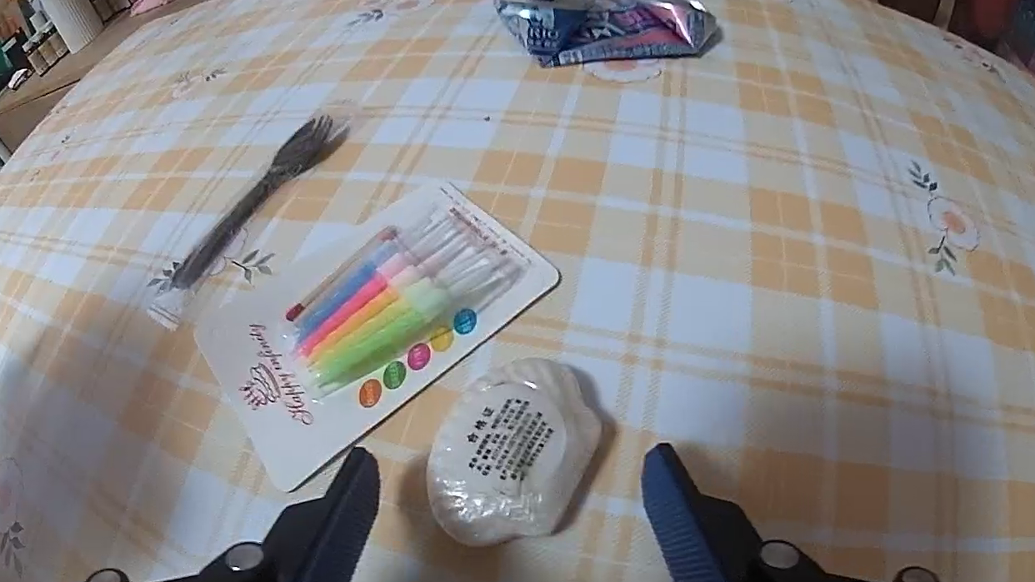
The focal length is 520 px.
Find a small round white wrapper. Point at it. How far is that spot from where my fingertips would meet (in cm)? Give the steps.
Where the fingertips would meet: at (518, 470), depth ≈ 12.9 cm
Small round white wrapper: at (510, 455), depth ≈ 12.1 cm
Ahead = object depth − fingertip depth = 12.1 − 12.9 = -0.8 cm
Right of the fingertips ≈ -0.2 cm
Down from the fingertips ≈ -0.6 cm
Distance = √(ahead² + right² + down²) = √((-0.8)² + (-0.2)² + (-0.6)²) = 1.0 cm
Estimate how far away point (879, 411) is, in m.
0.126
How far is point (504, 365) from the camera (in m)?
0.149
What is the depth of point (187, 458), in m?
0.142
